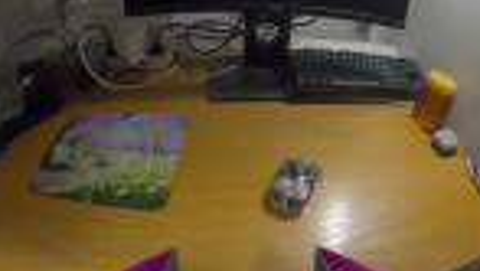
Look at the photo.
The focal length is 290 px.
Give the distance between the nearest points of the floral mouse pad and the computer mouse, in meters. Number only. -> 0.141
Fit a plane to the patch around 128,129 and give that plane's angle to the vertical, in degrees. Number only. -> 90
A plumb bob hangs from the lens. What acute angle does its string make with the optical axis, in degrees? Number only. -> 49
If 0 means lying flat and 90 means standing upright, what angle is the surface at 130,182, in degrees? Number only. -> 2
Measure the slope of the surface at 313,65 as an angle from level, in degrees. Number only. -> 14
